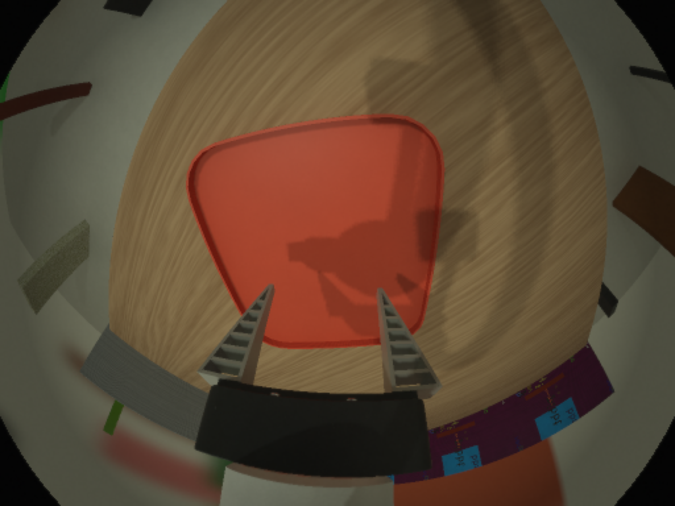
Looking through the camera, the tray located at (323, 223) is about 7.9 in away.
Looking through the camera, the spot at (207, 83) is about 5.2 in away.
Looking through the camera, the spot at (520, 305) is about 10.5 in away.
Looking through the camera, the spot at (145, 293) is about 10.5 in away.
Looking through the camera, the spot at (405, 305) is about 10.1 in away.
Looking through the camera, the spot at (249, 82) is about 5.3 in away.
